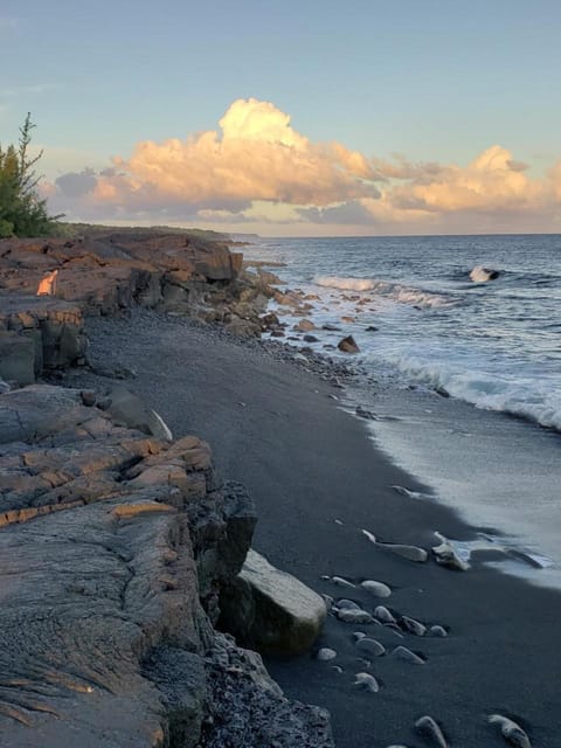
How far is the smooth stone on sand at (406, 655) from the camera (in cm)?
420.3
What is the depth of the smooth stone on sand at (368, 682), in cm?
388.5
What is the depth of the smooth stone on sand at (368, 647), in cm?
425.0
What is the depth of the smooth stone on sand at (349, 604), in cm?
477.7
